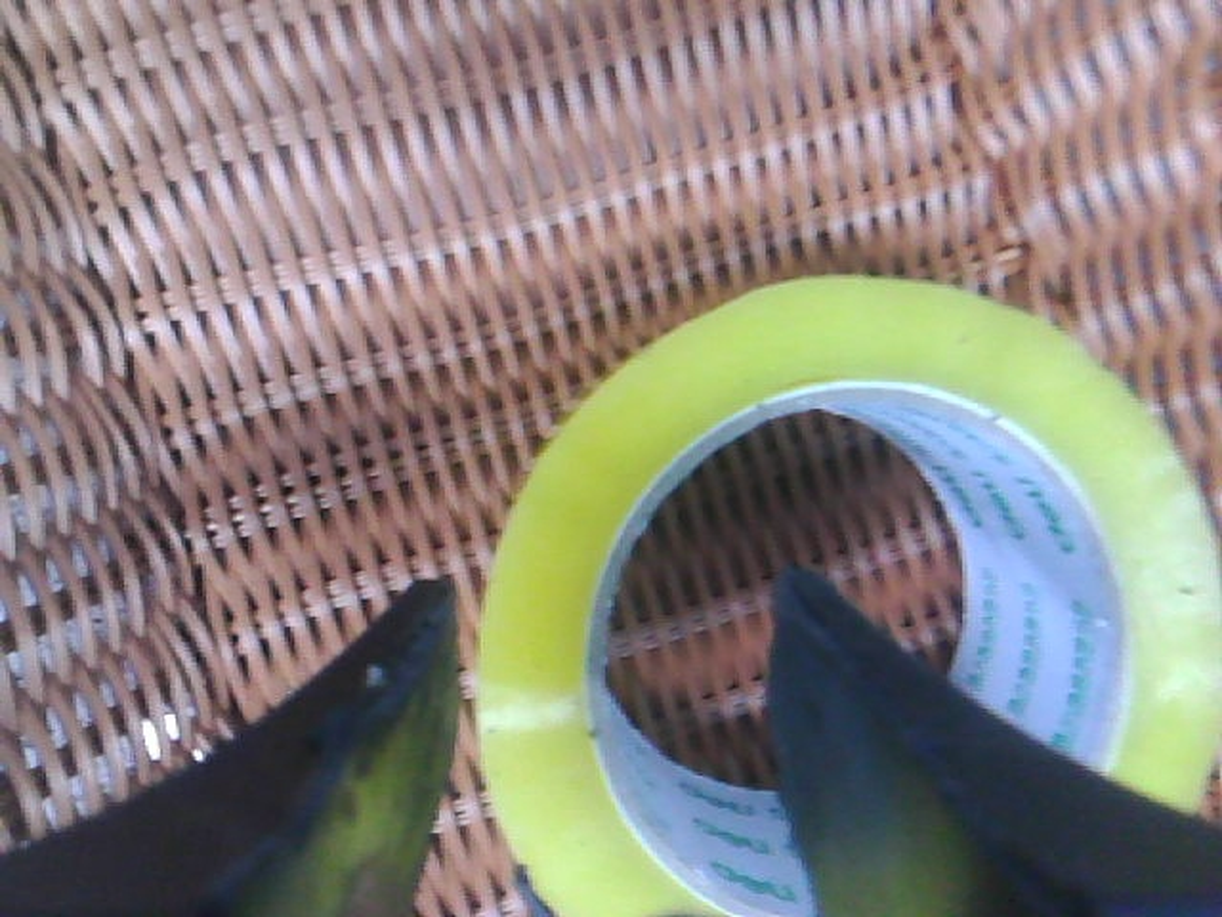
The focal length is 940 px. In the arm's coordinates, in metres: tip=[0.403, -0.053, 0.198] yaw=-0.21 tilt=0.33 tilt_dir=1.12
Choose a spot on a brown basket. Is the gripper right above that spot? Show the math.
Brown basket: pixel (329, 249)
Going straight down, the gripper lands at: (596, 647)
Gap right in the image ≈ -0.049 m
Gap up in the image ≈ 0.061 m
Image right, in the arm's axes = (cos(yaw), sin(yaw)) = (cos(-0.21), sin(-0.21)) = (0.978, -0.208)
Image up, in the arm's axes = (-sin(yaw), cos(yaw)) = (0.208, 0.978)
Move = gap right · image right + gap up · image up = -0.049 · (0.978, -0.208) + 0.061 · (0.208, 0.978) = (-0.035, 0.070) m
Target = tip + move = (0.403, -0.053) + (-0.035, 0.070) = (0.368, 0.017) m
Distance to move = √((-0.035)² + 0.070²) = 0.078 m
Lined up (within 0.02 m)? 0.078 ≥ 0.02, so no
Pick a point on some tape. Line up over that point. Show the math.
Tape: pixel (1093, 621)
Going straight down, the gripper lands at: (596, 647)
Gap right in the image ≈ 0.077 m
Gap up in the image ≈ 0.003 m
Image right, in the arm's axes = (cos(yaw), sin(yaw)) = (cos(-0.21), sin(-0.21)) = (0.978, -0.208)
Image up, in the arm's axes = (-sin(yaw), cos(yaw)) = (0.208, 0.978)
Move = gap right · image right + gap up · image up = 0.077 · (0.978, -0.208) + 0.003 · (0.208, 0.978) = (0.076, -0.013) m
Target = tip + move = (0.403, -0.053) + (0.076, -0.013) = (0.479, -0.066) m
Distance to move = √(0.076² + (-0.013)²) = 0.077 m
Lined up before the move (within 0.02 m)? 0.077 ≥ 0.02, so no
